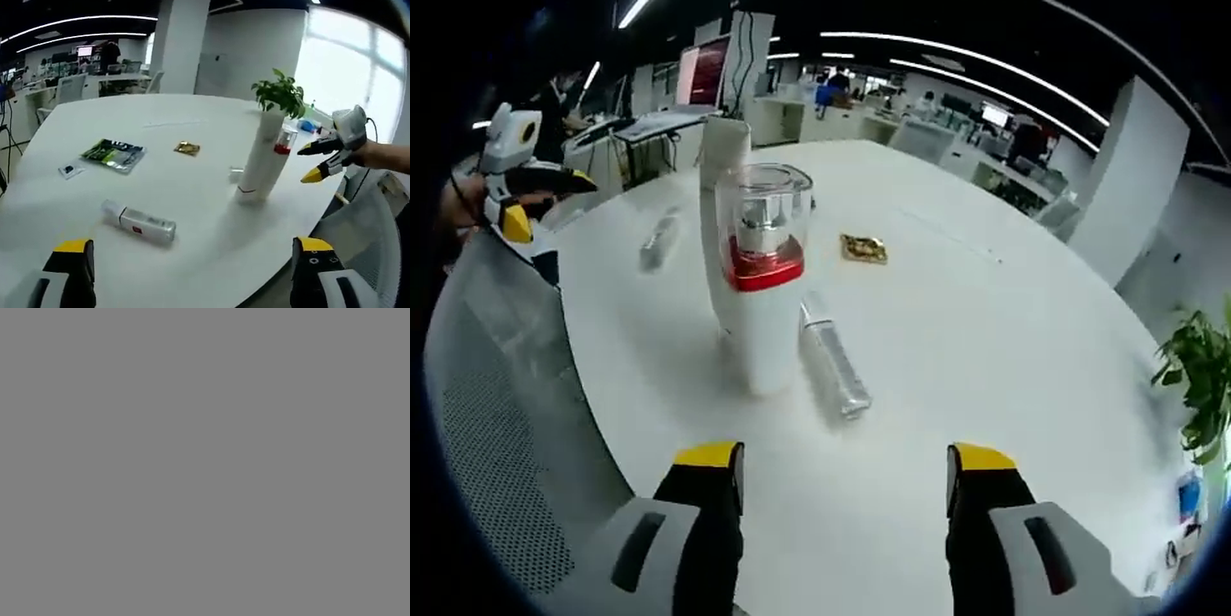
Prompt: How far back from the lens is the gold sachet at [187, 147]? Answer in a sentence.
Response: The estimated depth of the gold sachet at [187, 147] from the camera is 19.1 in.

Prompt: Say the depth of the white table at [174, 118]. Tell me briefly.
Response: The white table at [174, 118] sits 27.4 in from the camera.

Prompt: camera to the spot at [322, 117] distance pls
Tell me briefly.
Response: The depth of the spot at [322, 117] is 75.5 in.

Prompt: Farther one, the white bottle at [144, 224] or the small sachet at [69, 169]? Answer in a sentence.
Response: Between the small sachet at [69, 169] and the white bottle at [144, 224], the one that lies farther from the camera is the small sachet.

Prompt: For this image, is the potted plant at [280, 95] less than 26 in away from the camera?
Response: No

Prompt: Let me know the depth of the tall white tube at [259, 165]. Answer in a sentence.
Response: From the viewpoint of this photo, the tall white tube at [259, 165] is 11.1 in away.

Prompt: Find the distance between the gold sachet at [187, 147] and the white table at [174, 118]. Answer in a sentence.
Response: A straight line from the gold sachet at [187, 147] to the white table at [174, 118] would be 10.3 in long.

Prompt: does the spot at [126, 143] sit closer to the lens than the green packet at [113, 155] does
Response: No

